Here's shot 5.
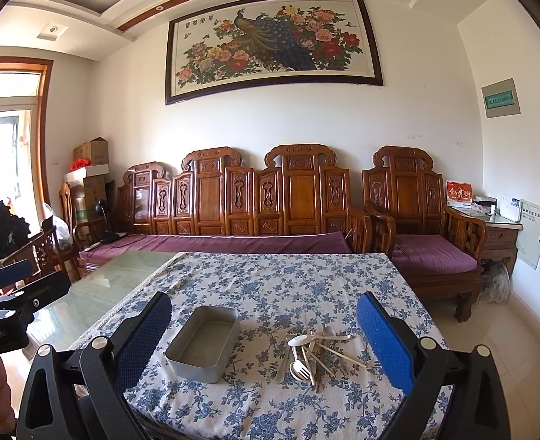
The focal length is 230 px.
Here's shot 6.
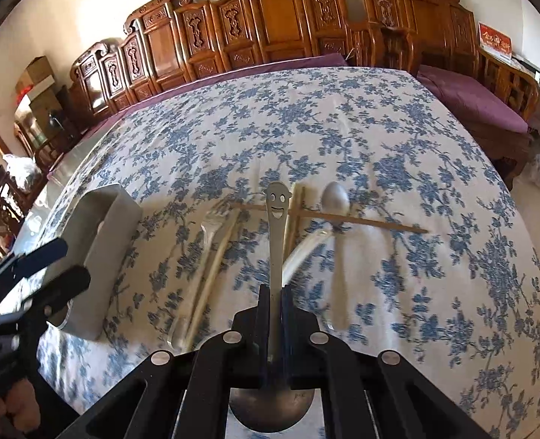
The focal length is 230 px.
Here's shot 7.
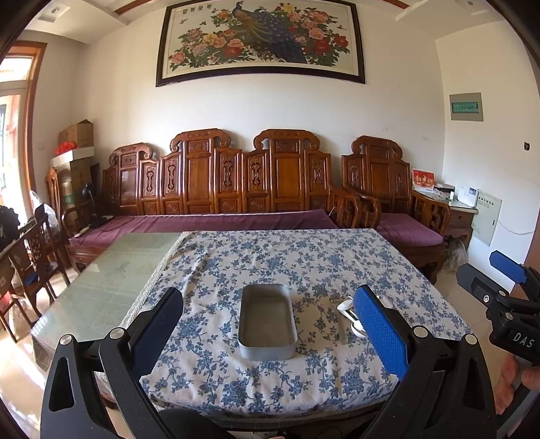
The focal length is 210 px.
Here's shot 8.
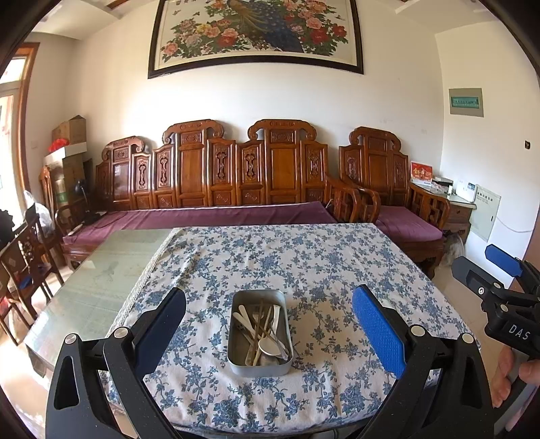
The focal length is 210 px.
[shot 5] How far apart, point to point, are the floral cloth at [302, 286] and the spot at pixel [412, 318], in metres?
0.38
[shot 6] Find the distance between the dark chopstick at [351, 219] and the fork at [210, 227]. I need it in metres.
0.15
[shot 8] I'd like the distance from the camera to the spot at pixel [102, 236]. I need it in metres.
1.07
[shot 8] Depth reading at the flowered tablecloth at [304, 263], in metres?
0.69
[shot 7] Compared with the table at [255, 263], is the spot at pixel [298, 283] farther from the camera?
No.
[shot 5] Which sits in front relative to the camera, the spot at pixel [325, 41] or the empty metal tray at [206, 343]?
empty metal tray at [206, 343]
